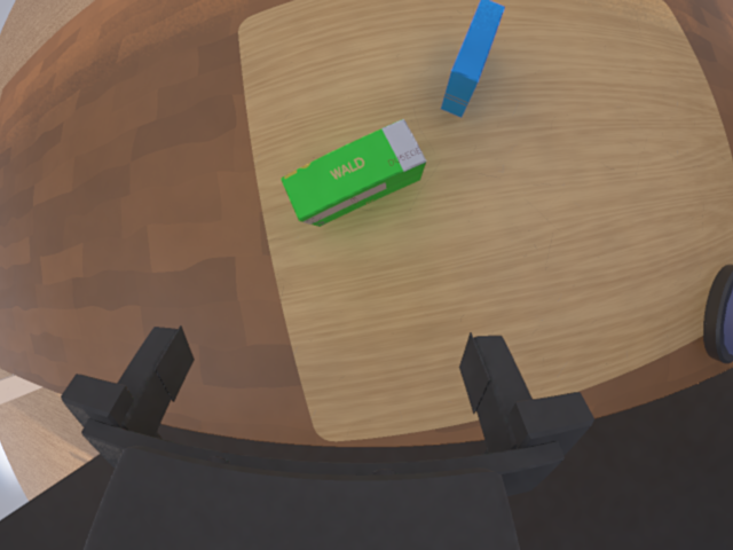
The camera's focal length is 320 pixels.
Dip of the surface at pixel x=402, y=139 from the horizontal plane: 0°
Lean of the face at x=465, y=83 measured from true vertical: 1°
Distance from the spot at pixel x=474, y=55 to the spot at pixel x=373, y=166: 8 cm
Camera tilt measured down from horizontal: 83°
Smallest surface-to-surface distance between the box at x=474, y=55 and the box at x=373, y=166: 4 cm
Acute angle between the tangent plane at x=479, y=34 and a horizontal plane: 0°
